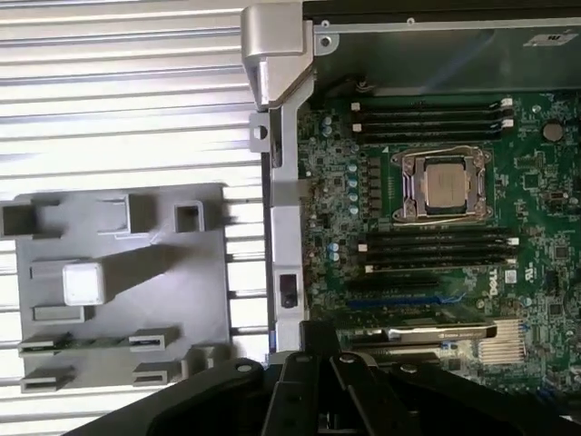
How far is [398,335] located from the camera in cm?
29.4

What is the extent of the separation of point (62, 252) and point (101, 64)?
0.669 ft

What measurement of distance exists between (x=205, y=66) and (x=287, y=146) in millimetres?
214

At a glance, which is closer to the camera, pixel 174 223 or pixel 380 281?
pixel 174 223

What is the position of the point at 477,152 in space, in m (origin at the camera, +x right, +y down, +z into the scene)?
(0.188, -0.070, 0.356)

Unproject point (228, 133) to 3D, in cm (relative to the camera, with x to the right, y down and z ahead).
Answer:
(-6.5, -9.4, 37.9)

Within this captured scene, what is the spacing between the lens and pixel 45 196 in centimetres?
36.6

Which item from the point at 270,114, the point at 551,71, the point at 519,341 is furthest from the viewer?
the point at 519,341

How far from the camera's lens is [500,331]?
0.353 m

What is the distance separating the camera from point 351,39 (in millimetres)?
223

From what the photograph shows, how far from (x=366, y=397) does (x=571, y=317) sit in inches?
15.21

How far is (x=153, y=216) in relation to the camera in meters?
0.371

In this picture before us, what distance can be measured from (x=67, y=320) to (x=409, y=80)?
409 mm

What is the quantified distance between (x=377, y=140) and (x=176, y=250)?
23.4 centimetres

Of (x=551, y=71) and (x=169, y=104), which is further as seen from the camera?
(x=169, y=104)

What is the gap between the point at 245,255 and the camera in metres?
0.381

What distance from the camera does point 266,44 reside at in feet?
0.684

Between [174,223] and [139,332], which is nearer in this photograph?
[174,223]

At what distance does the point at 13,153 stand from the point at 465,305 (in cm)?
49.7

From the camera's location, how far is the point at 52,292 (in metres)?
0.371

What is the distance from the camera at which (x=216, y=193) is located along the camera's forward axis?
0.375 m

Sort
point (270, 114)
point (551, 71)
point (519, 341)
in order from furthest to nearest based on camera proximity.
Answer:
point (519, 341)
point (551, 71)
point (270, 114)

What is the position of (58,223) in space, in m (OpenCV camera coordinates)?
(-0.242, 0.002, 0.371)
